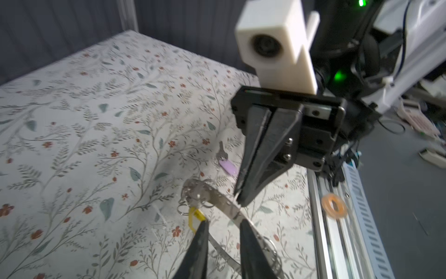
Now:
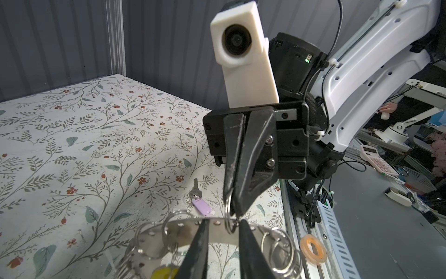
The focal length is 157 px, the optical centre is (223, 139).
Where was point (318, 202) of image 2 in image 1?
[343, 163]
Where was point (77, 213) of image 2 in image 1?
[123, 173]
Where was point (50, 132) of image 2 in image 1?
[83, 99]
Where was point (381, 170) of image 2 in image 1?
[419, 128]
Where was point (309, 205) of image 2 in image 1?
[334, 166]
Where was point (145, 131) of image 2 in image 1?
[167, 94]
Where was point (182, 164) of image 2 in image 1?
[207, 127]
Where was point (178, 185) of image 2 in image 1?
[205, 148]
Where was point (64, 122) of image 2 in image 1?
[92, 89]
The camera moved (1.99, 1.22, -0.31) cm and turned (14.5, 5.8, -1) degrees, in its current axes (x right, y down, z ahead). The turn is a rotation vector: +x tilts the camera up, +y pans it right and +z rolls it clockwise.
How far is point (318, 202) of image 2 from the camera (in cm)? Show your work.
Same point in image 1: (343, 163)
Lens distortion: small
Without the rotation = (343, 163) rotated by (-14.5, -5.8, 1) degrees = (326, 205)
Disparity in x = 326 - 318 = 8 px, too small to triangulate
Estimated depth ≈ 42.0 cm
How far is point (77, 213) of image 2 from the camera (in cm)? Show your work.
Same point in image 1: (123, 173)
Lens distortion: small, but non-square pixels can throw off triangulation
Estimated depth ≈ 24.5 cm
